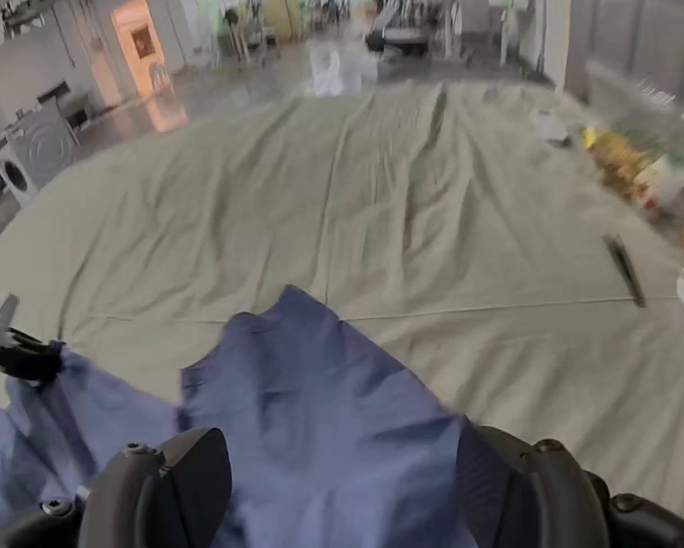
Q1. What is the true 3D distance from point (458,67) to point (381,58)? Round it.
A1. about 75cm

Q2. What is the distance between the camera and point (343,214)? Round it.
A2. about 40cm

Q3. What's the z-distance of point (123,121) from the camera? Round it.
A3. about 390cm

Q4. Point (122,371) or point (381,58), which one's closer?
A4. point (122,371)

